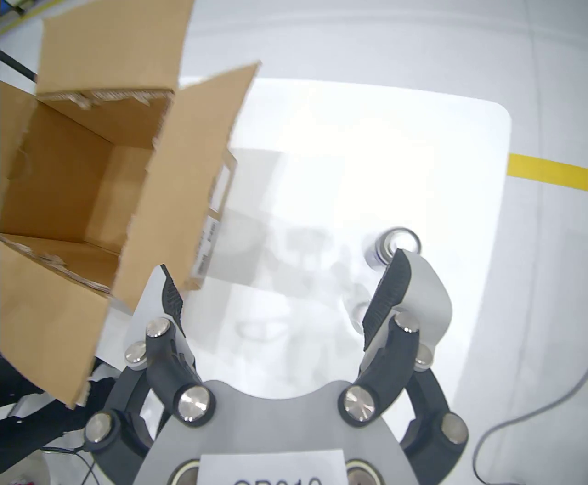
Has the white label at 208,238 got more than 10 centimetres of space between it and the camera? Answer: yes
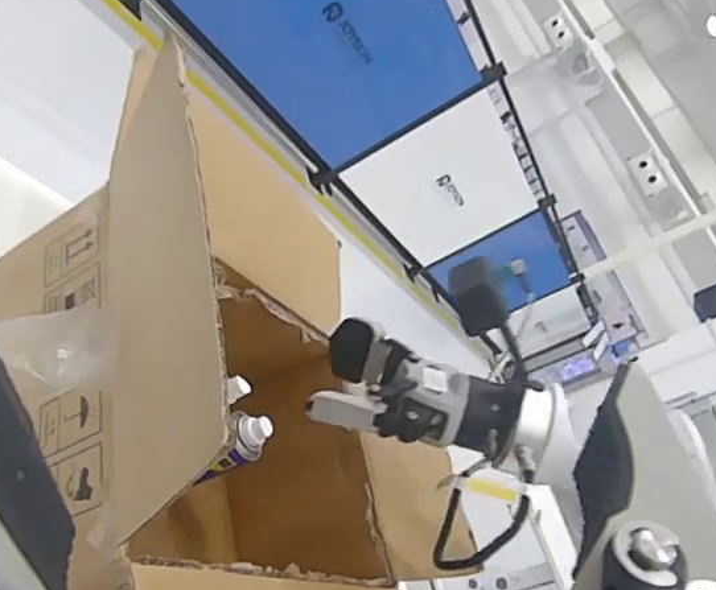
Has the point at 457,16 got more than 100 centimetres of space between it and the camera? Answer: yes
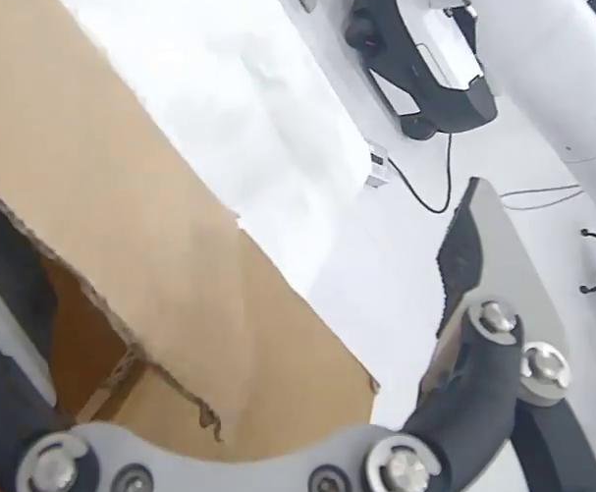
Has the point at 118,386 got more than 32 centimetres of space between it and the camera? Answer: no
